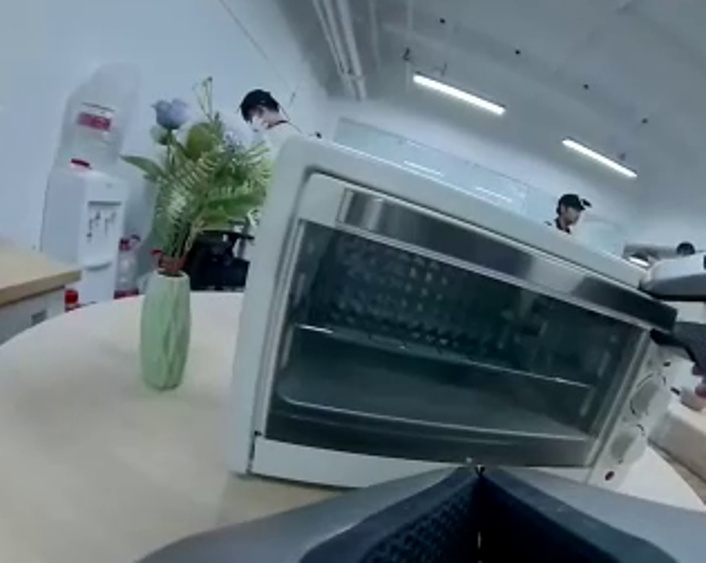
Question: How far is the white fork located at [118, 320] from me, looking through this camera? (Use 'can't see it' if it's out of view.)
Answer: can't see it

Question: The oven located at [434, 351] is how far from point [602, 166]? (Use 'can't see it' if it's out of view.)
Answer: 652.0 centimeters

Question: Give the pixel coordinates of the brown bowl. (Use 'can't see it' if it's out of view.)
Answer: can't see it

